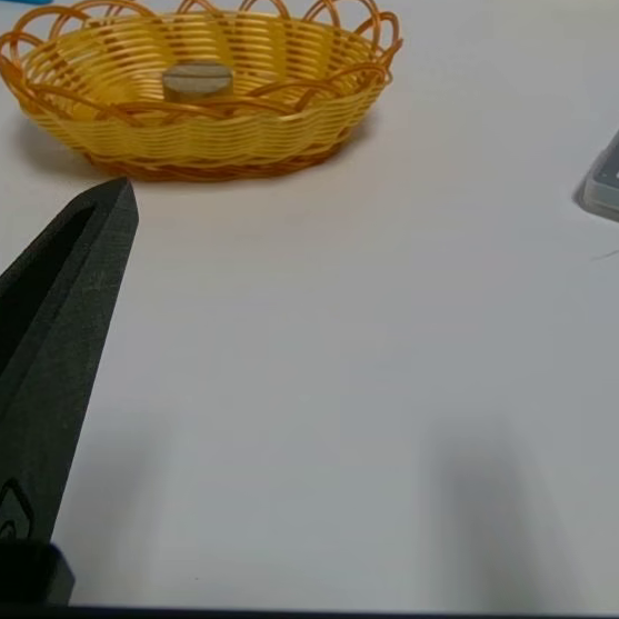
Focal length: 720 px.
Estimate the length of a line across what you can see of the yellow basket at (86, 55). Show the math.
Physical span ≈ 15.9 cm
Edges: (13, 93), (388, 70)
Span in pixels = sqrt((388 - 13)^2 + (93 - 70)^2) = 376 px
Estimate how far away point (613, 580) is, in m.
0.18
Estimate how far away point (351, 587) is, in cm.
18.5
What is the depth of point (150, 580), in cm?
18.7
